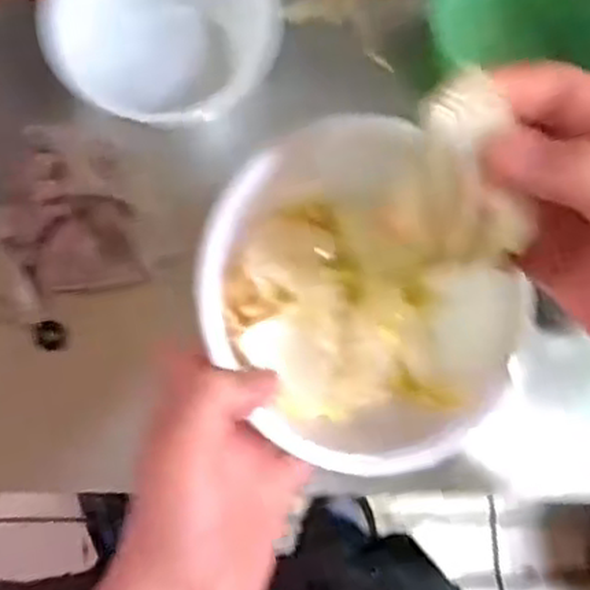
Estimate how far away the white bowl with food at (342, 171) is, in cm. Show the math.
Opposite edges: (250, 157), (459, 451)
Physical size ≈ 18.0 cm
Size in the image = √((459 − 250)² + (451 − 157)²) = 361 px
Focal length ≈ 800 px
Depth = focal length × physical size ÷ size in the image = 800 × 18.0 ÷ 361 = 39.9 cm
